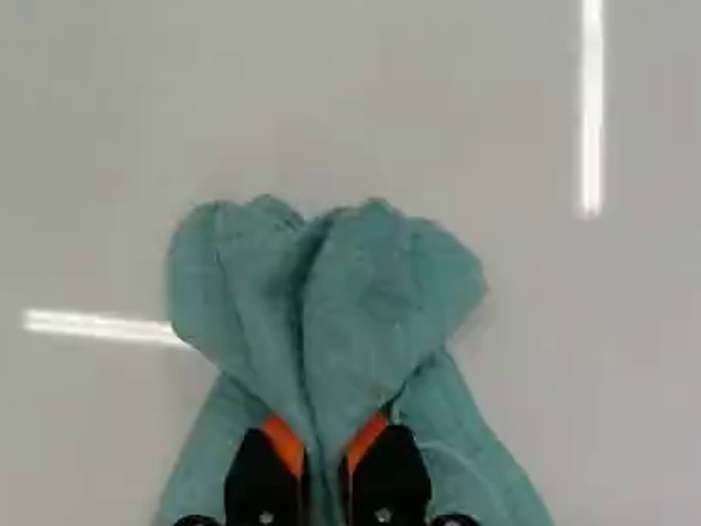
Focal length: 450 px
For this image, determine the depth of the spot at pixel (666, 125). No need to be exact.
0.27 m

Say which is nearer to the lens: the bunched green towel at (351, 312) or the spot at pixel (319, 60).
the bunched green towel at (351, 312)

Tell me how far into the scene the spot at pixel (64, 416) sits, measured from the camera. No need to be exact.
0.20 m

